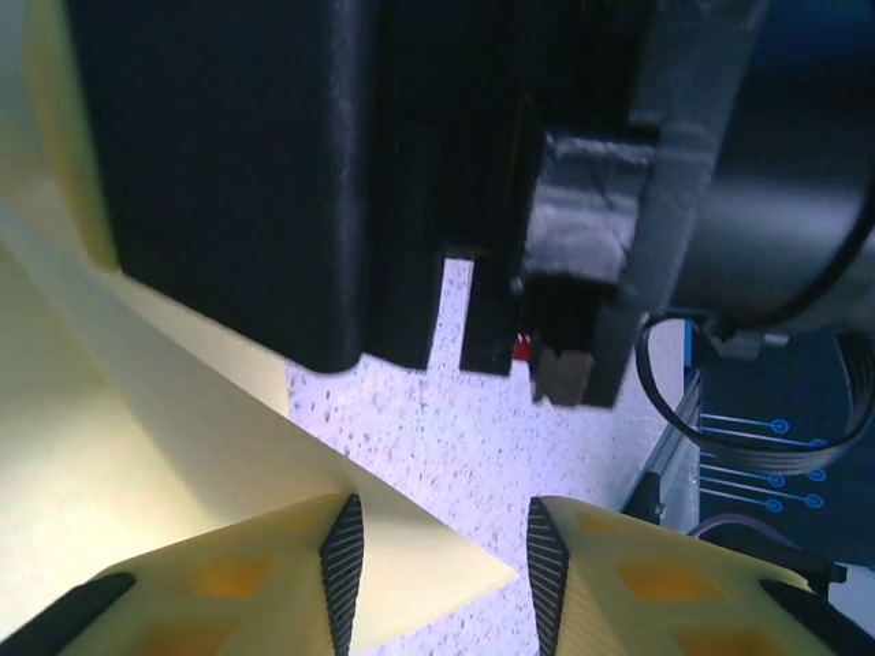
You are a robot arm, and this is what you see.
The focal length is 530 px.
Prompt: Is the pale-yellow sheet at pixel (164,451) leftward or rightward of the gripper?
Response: left

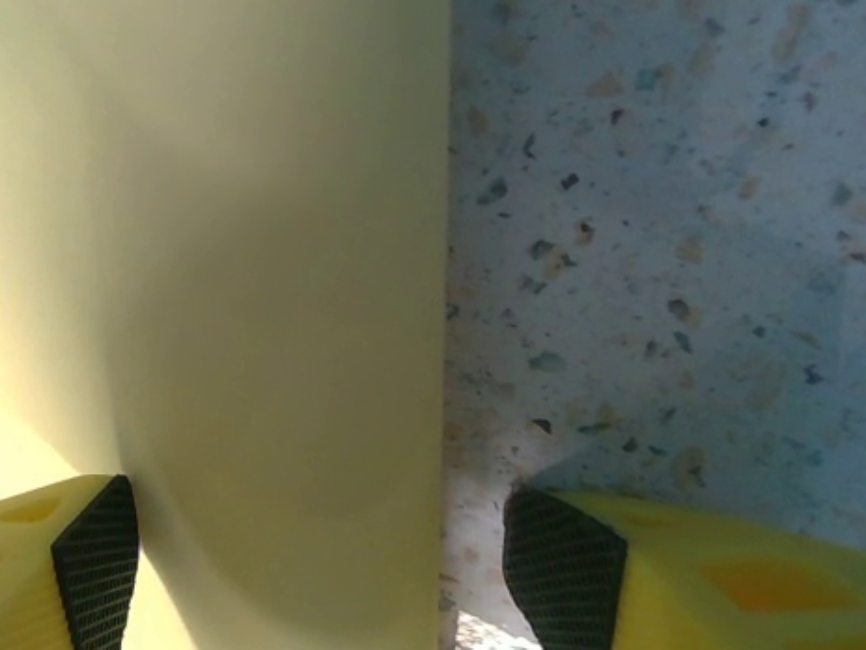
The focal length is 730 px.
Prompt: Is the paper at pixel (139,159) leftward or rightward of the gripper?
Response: left

